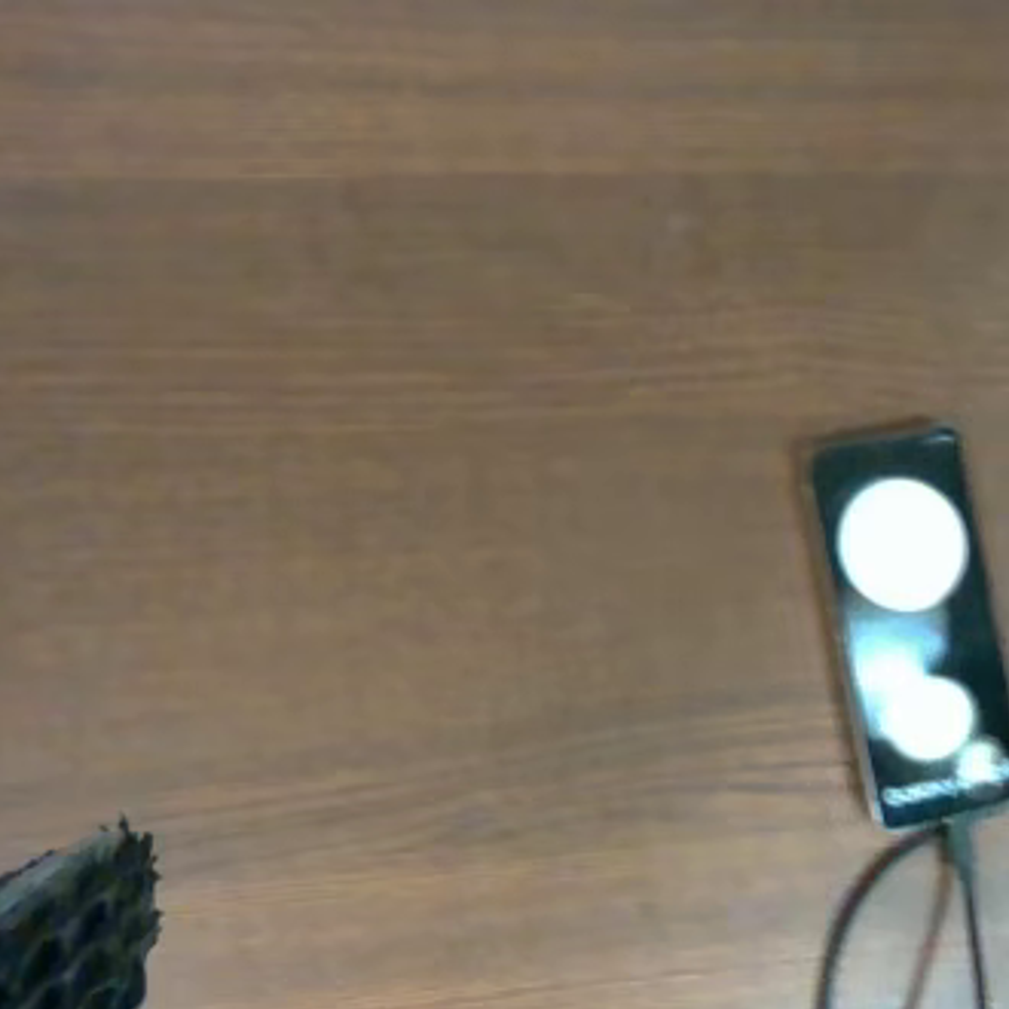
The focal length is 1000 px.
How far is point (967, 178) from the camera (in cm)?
44.9
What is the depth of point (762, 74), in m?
0.437
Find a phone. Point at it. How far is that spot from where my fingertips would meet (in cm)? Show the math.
Where the fingertips would meet: pixel (622, 903), depth ≈ 9.5 cm
Phone: pixel (906, 585), depth ≈ 42.3 cm
Ahead = object depth − fingertip depth = 42.3 − 9.5 = 32.8 cm
Right of the fingertips ≈ 11.8 cm
Down from the fingertips ≈ -2.0 cm
Total distance = √(ahead² + right² + down²) = √(32.8² + 11.8² + (-2.0)²) = 34.9 cm
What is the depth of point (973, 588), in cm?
42.8
